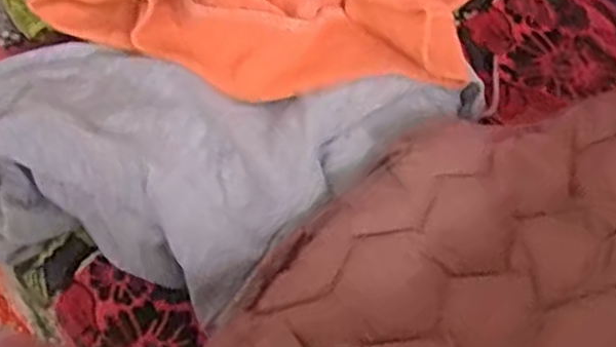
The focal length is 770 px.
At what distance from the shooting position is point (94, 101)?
1.649 ft

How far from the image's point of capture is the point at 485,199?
1.562ft

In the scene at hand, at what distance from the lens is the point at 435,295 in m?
0.441

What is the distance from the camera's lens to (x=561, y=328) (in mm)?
459

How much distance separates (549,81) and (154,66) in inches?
12.78

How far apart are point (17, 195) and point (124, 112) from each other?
0.378 ft

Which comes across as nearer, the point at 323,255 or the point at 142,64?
the point at 323,255

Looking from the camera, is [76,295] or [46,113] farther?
[76,295]

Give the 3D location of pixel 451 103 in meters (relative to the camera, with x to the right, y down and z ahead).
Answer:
(0.102, -0.050, 0.544)

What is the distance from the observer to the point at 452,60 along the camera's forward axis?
50.7cm

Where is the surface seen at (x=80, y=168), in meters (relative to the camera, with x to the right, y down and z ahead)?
(-0.141, -0.003, 0.484)

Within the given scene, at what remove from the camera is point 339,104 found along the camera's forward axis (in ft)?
1.596

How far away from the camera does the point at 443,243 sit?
454mm

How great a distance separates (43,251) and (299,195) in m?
0.205

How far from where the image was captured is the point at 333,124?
19.09 inches

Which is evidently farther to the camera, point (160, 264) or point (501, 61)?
point (501, 61)

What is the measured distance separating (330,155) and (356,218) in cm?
5.5

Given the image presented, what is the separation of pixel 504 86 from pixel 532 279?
207 mm

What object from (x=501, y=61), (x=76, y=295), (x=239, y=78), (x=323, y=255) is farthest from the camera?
(x=501, y=61)

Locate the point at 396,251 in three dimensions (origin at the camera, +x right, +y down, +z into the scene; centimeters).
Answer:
(5.1, 4.4, 44.1)

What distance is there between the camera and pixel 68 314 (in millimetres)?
559

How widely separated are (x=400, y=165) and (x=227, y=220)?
0.364ft

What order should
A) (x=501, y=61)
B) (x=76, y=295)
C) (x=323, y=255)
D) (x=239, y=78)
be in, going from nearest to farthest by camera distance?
(x=323, y=255)
(x=239, y=78)
(x=76, y=295)
(x=501, y=61)
